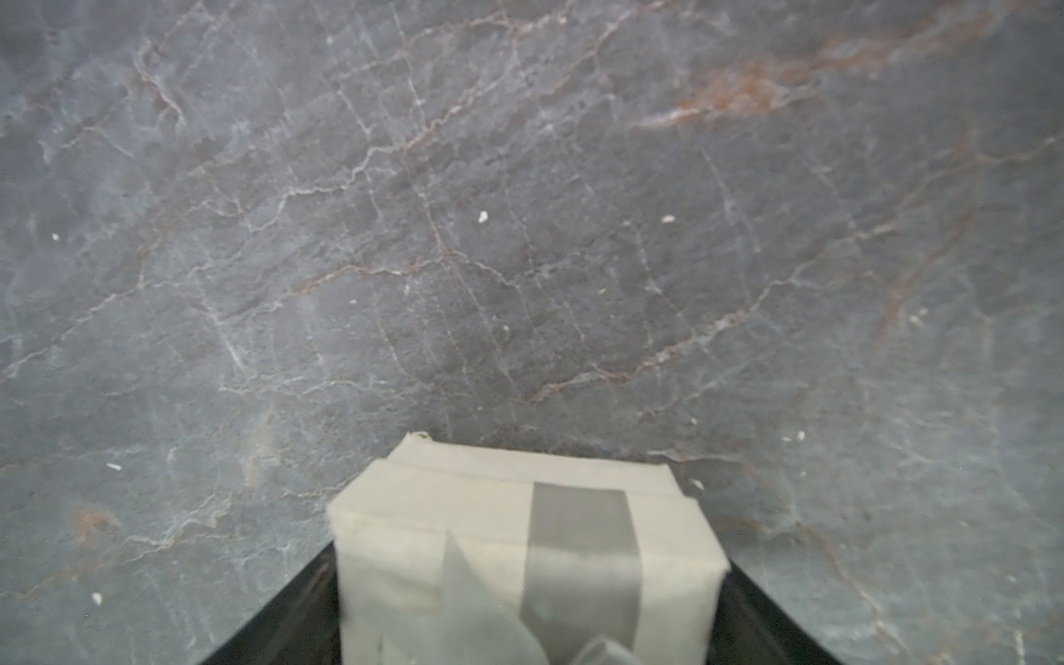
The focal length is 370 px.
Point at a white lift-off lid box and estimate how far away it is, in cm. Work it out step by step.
Location: (633, 580)
Endpoints: (336, 549), (721, 549)
Apparent span = 721 - 336 = 385 px
Actual span ≈ 7.3 cm
Distance from the camera = focal length × actual span / apparent span = 370 × 7.3 / 385 = 7.0 cm
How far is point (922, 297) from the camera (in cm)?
8.7
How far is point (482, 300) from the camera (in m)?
0.101
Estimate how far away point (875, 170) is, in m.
0.085
